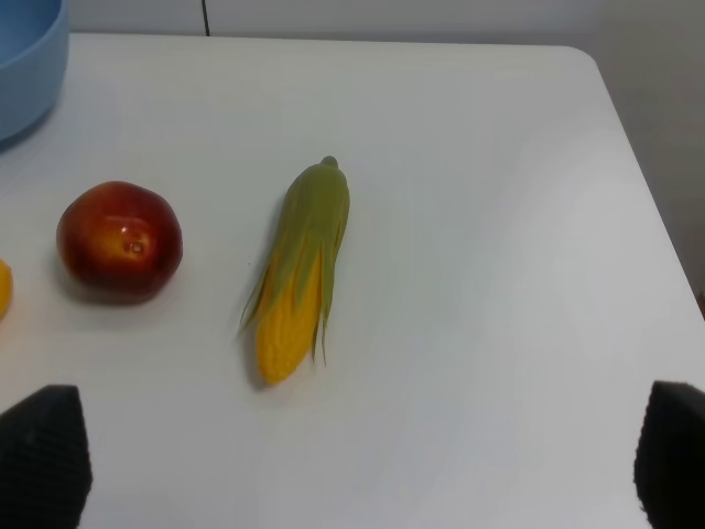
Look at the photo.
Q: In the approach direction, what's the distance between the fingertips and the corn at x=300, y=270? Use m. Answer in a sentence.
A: Depth-wise, along the approach, the corn at x=300, y=270 lies in front of the fingers by 0.308 m.
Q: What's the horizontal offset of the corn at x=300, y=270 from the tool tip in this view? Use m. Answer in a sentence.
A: I need to move sideways to line up with the corn at x=300, y=270, and the move is 0.029 m left.
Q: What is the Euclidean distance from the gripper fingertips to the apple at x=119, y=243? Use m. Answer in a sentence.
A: The Euclidean distance from the gripper fingertips to the apple at x=119, y=243 is 0.334 m.
